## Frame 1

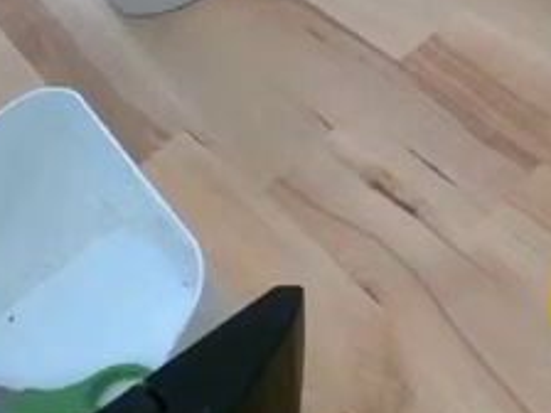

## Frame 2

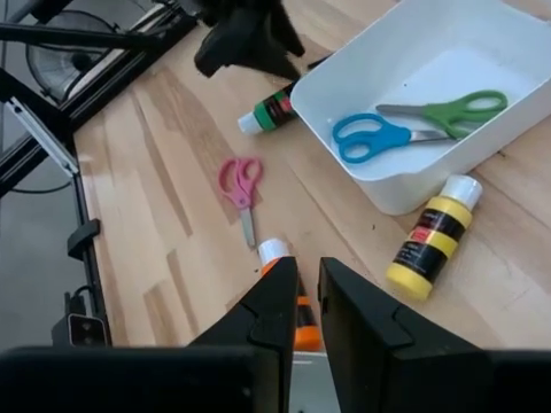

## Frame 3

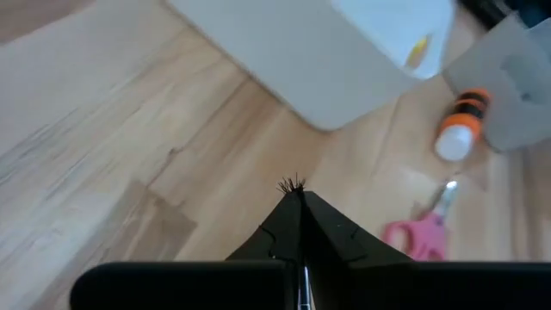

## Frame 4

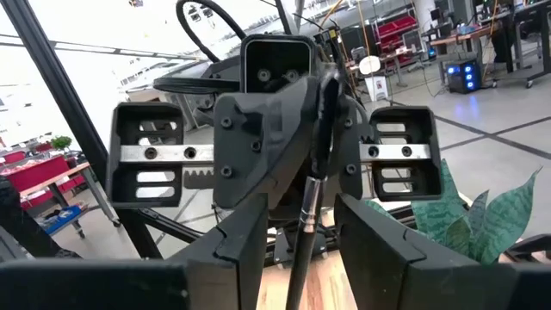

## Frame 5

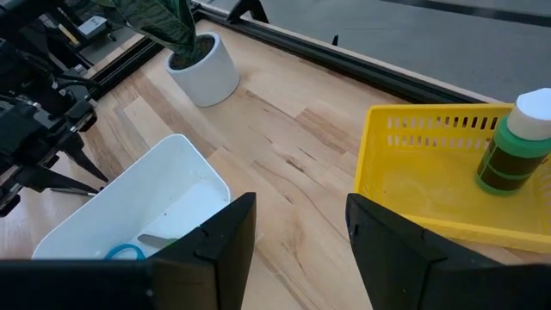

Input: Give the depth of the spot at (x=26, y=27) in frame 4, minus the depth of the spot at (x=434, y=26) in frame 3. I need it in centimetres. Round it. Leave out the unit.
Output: 33
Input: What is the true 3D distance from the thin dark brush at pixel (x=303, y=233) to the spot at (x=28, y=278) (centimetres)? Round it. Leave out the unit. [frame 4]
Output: 8
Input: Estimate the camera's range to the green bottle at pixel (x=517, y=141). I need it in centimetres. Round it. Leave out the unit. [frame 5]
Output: 19
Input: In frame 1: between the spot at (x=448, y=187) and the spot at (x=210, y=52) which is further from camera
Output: spot at (x=210, y=52)
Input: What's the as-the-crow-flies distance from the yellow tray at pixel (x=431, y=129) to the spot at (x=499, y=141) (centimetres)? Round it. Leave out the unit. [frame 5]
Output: 7
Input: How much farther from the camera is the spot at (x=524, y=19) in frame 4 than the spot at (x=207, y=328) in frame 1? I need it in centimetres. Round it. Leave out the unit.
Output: 366
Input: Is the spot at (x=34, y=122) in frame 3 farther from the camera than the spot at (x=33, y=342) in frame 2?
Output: No
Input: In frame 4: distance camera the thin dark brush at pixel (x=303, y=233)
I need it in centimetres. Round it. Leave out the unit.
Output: 10
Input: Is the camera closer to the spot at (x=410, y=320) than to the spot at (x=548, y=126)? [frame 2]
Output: Yes
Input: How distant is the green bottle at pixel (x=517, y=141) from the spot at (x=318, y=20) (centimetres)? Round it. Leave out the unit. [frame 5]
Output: 210
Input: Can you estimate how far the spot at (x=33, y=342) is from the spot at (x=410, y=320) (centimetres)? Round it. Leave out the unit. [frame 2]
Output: 212
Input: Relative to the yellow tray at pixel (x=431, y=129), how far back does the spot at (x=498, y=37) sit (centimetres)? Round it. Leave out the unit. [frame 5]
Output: 113
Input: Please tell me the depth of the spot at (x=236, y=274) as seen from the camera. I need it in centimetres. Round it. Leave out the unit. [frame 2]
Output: 38
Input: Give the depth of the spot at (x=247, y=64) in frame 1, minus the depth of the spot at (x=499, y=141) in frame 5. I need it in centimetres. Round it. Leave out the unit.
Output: 20
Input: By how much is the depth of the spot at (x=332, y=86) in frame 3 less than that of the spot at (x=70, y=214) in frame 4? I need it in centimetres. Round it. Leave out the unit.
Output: 334
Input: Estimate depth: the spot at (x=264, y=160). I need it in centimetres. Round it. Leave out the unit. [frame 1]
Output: 37
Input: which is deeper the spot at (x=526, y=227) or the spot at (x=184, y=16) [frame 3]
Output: spot at (x=526, y=227)
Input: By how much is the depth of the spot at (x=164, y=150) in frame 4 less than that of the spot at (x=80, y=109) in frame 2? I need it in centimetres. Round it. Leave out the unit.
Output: 52
